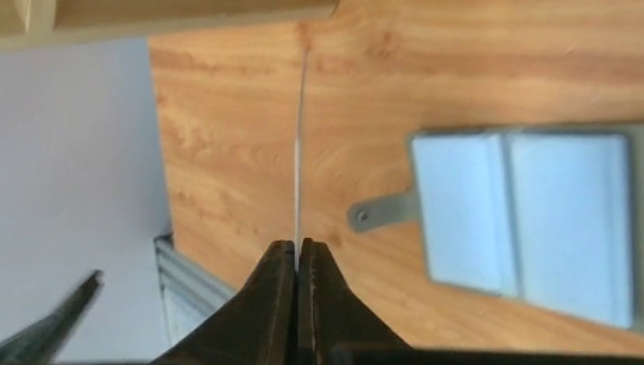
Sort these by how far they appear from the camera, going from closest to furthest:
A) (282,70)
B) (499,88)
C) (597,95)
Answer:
1. (597,95)
2. (499,88)
3. (282,70)

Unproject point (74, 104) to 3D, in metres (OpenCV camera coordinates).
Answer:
(-0.304, -0.096, 0.722)

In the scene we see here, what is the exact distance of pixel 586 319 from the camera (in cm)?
33.0

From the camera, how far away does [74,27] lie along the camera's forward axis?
319 millimetres

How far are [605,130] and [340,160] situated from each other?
217mm

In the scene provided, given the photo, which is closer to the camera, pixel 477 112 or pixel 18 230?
pixel 477 112

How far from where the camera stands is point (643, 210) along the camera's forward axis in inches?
11.10

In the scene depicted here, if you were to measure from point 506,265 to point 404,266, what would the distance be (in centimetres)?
10.2

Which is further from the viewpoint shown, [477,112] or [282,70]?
[282,70]

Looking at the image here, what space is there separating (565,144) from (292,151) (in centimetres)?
26.3

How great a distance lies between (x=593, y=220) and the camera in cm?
29.9

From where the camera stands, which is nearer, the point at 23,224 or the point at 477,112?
the point at 477,112

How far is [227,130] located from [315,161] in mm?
144

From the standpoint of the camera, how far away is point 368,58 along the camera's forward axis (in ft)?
1.374

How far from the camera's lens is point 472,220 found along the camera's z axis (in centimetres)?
36.0

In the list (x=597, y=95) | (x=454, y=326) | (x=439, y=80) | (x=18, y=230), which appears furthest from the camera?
(x=18, y=230)

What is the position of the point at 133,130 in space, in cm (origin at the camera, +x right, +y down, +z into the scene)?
(-24.7, -6.8, 77.5)

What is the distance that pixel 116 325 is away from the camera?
825 mm

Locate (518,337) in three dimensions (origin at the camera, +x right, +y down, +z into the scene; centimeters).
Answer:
(12.0, 9.5, 37.0)

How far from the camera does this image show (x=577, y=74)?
302mm

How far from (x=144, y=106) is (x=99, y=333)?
0.317 meters

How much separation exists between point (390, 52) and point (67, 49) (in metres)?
0.466

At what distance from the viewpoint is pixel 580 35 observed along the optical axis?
29.7cm
